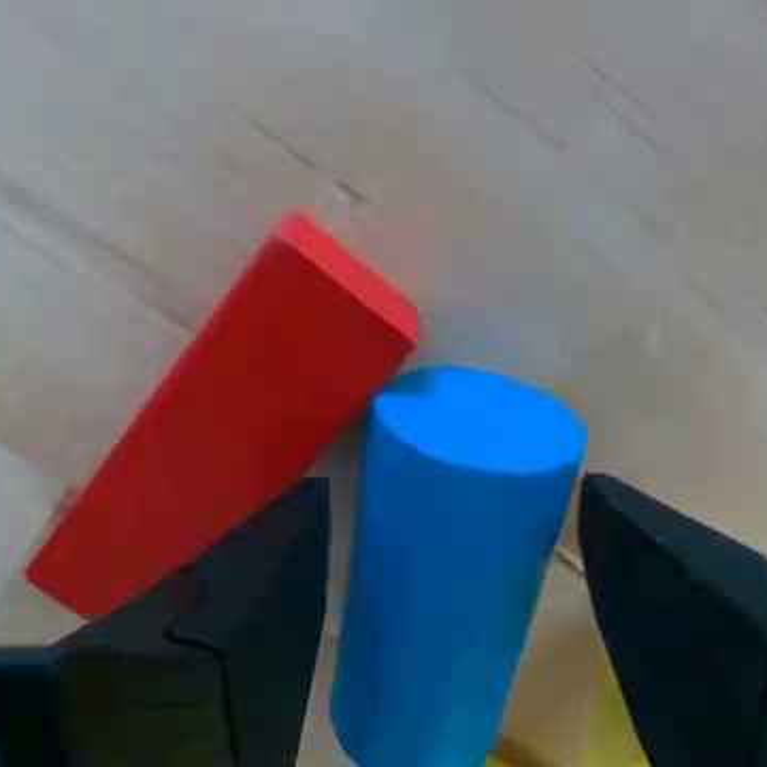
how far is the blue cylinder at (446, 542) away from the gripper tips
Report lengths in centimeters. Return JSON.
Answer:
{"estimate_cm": 1.9}
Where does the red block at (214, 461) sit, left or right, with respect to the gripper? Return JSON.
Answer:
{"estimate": "left"}
